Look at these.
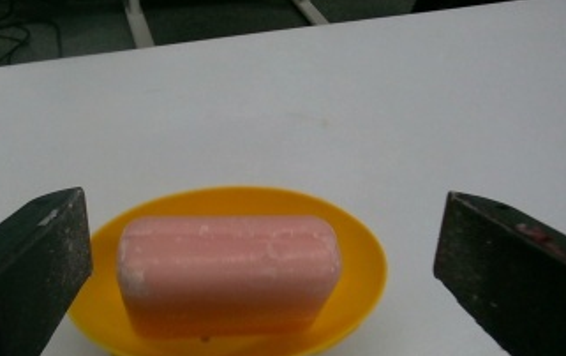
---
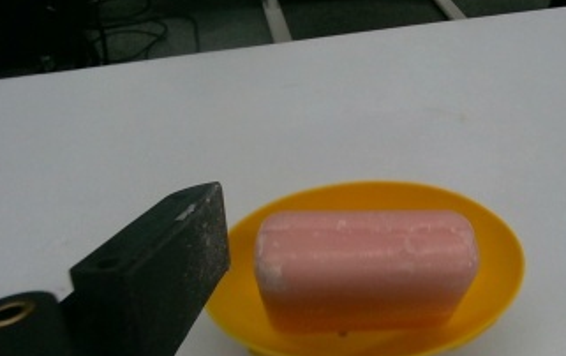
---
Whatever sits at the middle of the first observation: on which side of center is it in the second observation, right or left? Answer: right
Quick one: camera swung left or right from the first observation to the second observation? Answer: left
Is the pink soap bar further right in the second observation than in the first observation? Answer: yes
